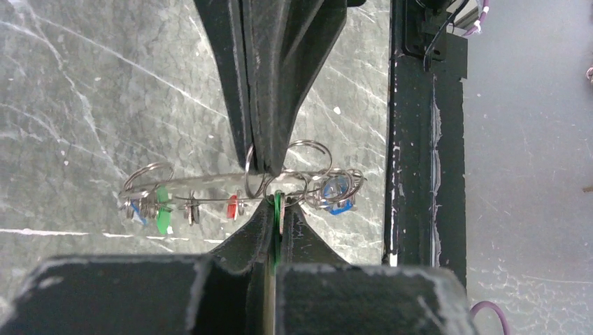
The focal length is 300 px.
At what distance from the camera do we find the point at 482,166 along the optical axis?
44.0 centimetres

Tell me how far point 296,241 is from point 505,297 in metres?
0.475

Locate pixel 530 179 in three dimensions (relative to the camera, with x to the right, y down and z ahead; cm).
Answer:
(36.5, 1.6, 46.4)

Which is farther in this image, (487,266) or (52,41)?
(487,266)

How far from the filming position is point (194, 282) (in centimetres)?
3.3

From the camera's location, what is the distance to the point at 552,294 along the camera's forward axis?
449mm

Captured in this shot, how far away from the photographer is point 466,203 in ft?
1.387

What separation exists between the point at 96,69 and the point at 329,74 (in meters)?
0.268

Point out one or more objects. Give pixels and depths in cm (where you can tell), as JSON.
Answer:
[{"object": "black base rail", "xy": [415, 139], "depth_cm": 41.7}, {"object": "keyring", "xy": [193, 208]}, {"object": "green-tagged key", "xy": [277, 209], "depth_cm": 12.4}]

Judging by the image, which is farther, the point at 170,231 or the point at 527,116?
the point at 527,116

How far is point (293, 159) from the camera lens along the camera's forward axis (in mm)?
366

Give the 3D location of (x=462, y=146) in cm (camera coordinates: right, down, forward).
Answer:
(24.1, -3.4, 43.3)

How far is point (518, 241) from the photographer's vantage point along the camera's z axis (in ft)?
1.453

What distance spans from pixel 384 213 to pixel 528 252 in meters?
0.244

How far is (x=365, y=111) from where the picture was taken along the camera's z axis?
401 millimetres

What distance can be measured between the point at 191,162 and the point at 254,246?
27.0 cm

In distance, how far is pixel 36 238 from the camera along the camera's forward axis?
0.287 metres

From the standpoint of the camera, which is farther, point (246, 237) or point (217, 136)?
point (217, 136)
